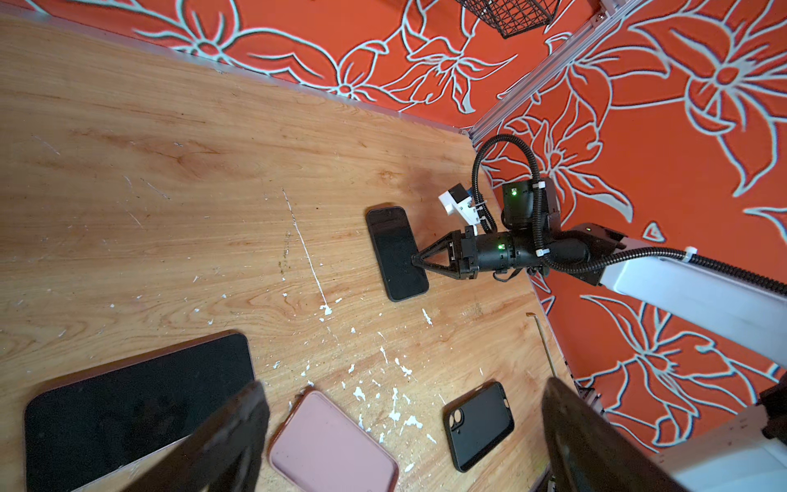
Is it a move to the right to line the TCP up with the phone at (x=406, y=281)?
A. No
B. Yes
B.

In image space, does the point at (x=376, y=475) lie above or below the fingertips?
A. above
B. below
B.

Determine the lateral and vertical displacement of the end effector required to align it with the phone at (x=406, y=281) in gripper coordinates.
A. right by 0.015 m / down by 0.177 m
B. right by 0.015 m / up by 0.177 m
A.

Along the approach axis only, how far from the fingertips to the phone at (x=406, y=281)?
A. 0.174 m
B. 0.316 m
B.

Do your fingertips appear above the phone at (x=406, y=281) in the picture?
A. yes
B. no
B.

